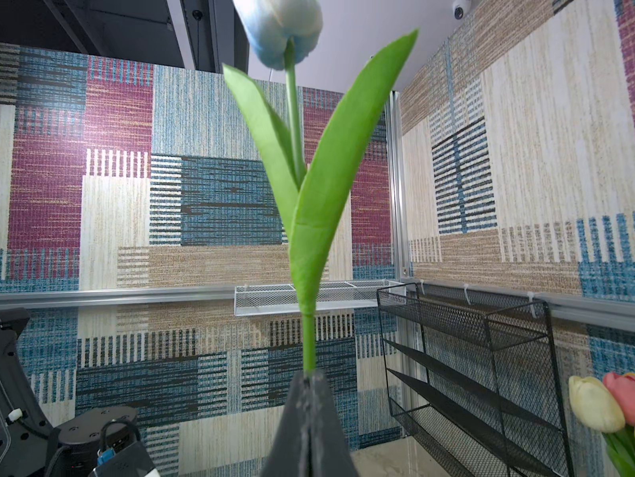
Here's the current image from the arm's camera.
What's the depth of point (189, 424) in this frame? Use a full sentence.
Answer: Seen from the camera, point (189, 424) lies at a depth of 64.0 cm.
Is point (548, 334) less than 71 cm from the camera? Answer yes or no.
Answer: Yes
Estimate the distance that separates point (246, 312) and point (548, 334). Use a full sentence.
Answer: A string stretched from point (246, 312) to point (548, 334) would measure 55.5 cm.
